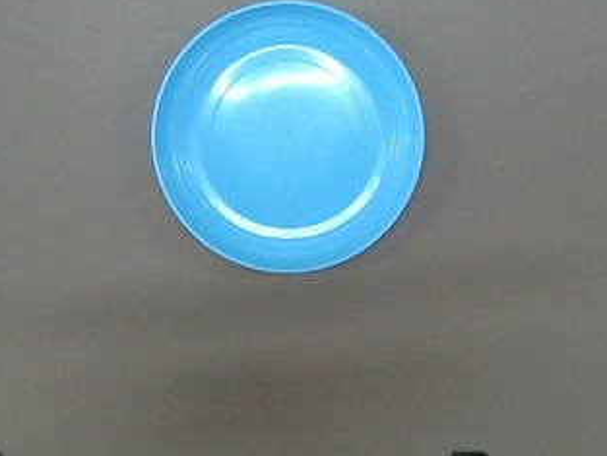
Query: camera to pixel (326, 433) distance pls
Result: ~59.7 cm.
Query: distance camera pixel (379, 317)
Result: ~58.5 cm.
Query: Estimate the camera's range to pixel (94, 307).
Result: ~58.1 cm.
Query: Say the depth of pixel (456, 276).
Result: ~58.2 cm.
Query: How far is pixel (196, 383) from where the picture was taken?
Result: ~59.0 cm.
